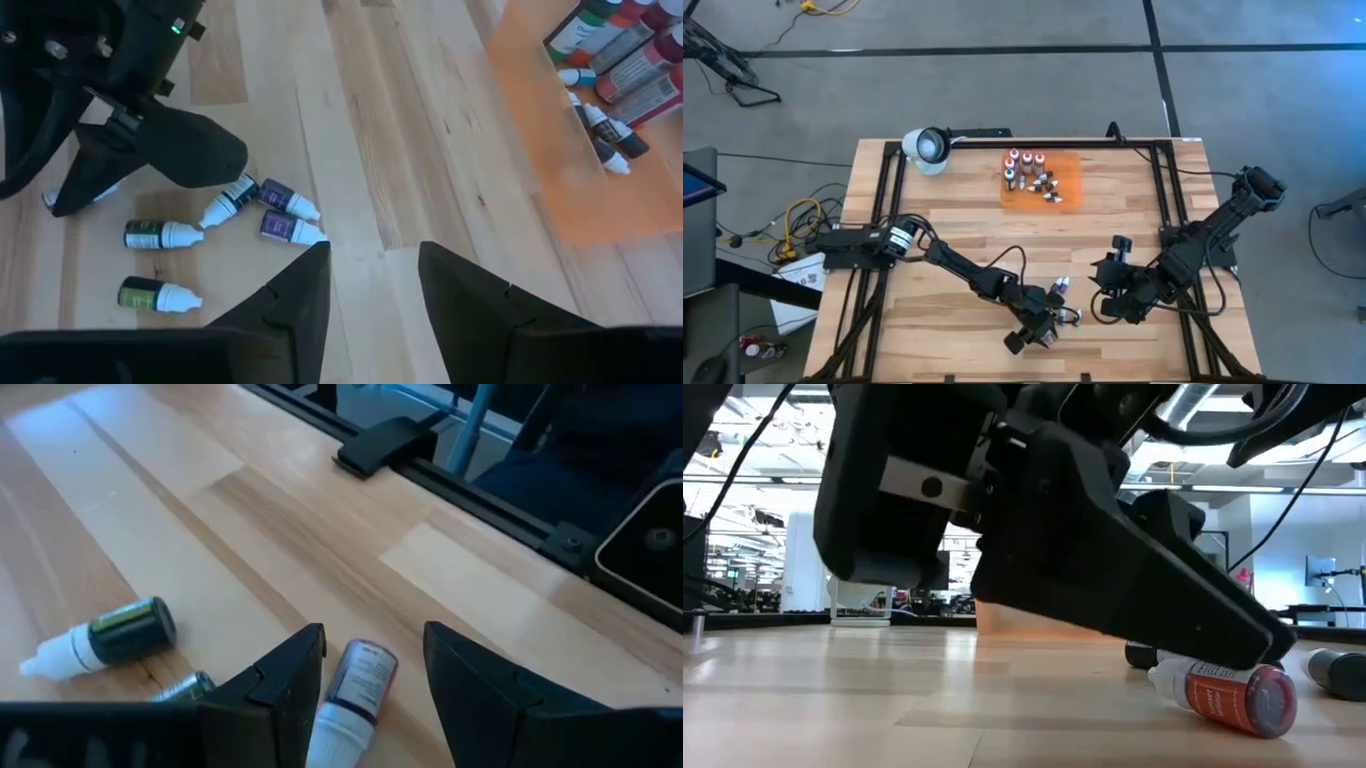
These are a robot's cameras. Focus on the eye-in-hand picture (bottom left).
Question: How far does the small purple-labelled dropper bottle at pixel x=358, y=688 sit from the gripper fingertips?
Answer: 1.6 cm

